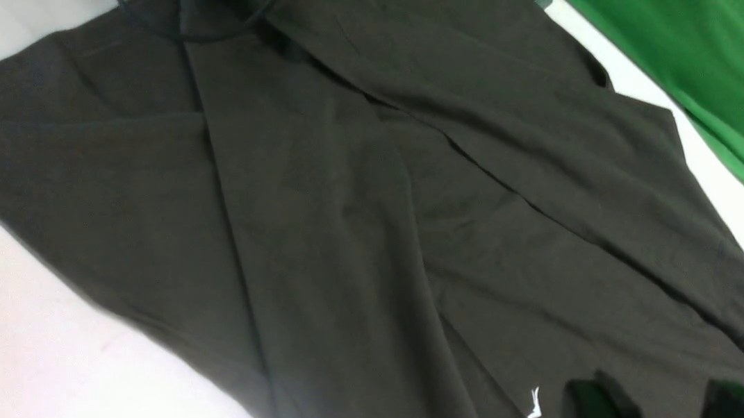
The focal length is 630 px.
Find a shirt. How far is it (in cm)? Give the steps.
Location: (383, 243)
Opposite edges: (29, 249), (742, 249)
Size in pixels = 742 − 29 = 713 px
Actual size ≈ 57.3 cm
Depth = focal length × actual size ÷ size in pixels = 630 × 57.3 ÷ 713 = 50.6 cm
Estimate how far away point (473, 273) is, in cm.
49.2
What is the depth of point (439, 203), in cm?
51.1
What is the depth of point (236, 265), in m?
0.45
